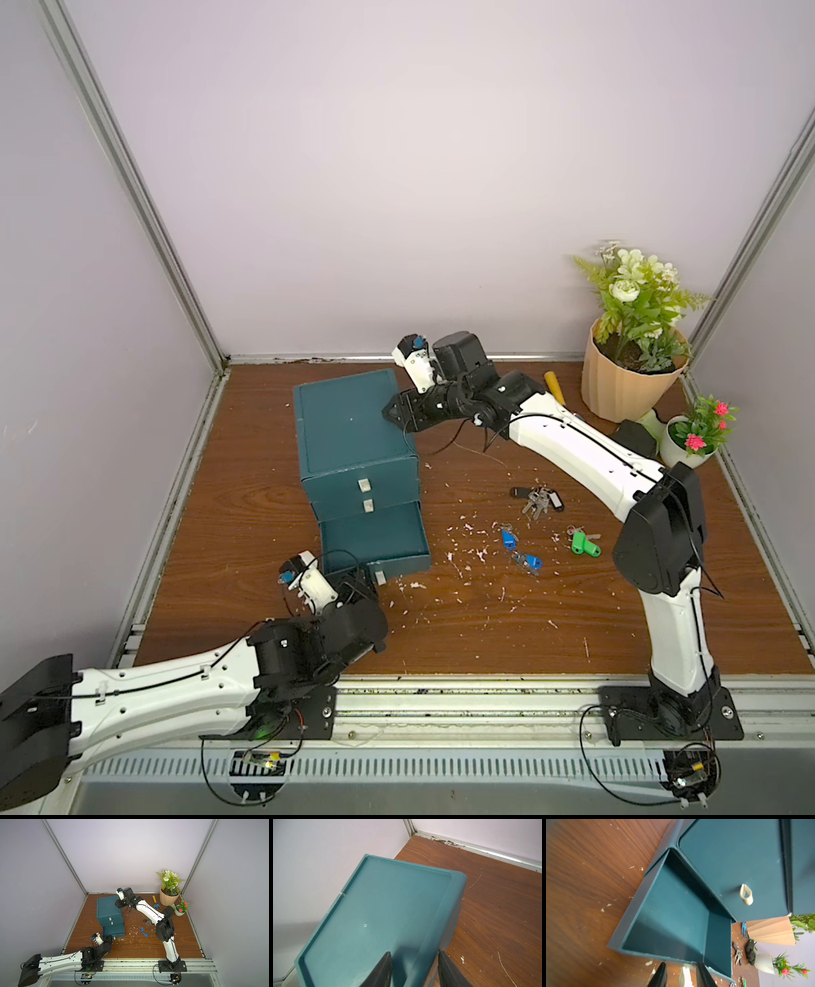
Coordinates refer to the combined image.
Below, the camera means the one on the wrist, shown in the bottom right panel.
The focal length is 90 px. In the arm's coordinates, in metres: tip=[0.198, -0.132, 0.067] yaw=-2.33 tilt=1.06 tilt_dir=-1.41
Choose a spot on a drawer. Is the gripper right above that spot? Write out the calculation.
Drawer: at (677, 913)
Spot straight below the gripper: (651, 957)
Error right in the image: about 0.043 m
Error up in the image: about 0.065 m
Image right, in the arm's axes = (cos(yaw), sin(yaw)) = (cos(-2.33), sin(-2.33)) = (-0.688, -0.725)
Image up, in the arm's axes = (-sin(yaw), cos(yaw)) = (0.725, -0.688)
Move = error right * image right + error up * image up = 0.043 * (-0.688, -0.725) + 0.065 * (0.725, -0.688) = (0.018, -0.076) m
Goal = tip + move = (0.198, -0.132) + (0.018, -0.076) = (0.216, -0.208) m
Length of the move = sqrt(0.018^2 + (-0.076)^2) = 0.078 m
Lined up (within 0.02 m)? 0.078 >= 0.02, so no
